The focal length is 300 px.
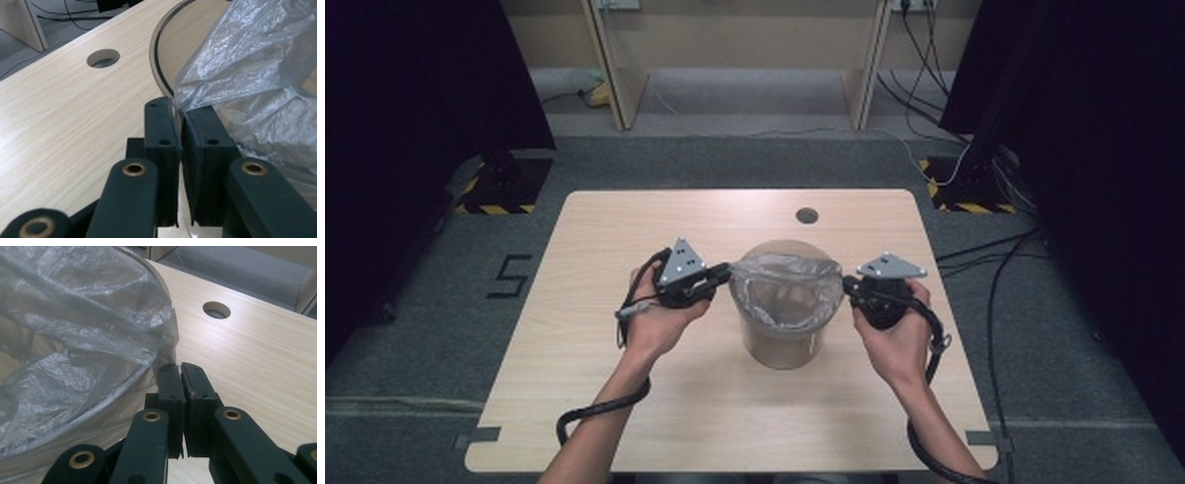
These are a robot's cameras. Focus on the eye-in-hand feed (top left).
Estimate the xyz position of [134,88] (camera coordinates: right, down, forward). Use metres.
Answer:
(-0.031, -0.040, 0.379)

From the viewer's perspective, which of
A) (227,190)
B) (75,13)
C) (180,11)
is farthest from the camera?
(75,13)

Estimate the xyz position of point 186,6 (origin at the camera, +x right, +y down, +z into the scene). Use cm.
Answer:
(1.9, -7.7, 19.8)

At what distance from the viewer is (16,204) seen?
0.276 m

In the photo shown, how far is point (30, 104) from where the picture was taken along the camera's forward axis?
1.229ft

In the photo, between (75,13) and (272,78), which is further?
(75,13)

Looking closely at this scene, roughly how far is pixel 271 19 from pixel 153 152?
0.074 metres

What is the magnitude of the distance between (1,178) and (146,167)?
27.8 cm

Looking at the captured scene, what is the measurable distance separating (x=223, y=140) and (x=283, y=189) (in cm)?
2.2

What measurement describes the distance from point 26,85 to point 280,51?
0.374 meters

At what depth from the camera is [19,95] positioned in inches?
15.44

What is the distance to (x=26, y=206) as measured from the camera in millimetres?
273

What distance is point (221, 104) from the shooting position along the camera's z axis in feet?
0.337

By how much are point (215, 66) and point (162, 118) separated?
0.101ft

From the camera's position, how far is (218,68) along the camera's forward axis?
0.107 meters

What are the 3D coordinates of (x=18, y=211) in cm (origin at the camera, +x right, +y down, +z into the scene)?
(-12.7, 8.4, 27.0)

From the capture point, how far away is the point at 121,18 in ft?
1.711

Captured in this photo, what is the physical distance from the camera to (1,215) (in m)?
0.269

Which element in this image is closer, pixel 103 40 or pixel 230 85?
pixel 230 85

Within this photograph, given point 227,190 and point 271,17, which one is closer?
point 227,190

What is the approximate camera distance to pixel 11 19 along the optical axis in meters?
1.718

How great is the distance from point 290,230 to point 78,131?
30.4cm

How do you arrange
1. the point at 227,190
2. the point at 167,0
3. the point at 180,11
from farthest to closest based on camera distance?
the point at 167,0 → the point at 180,11 → the point at 227,190
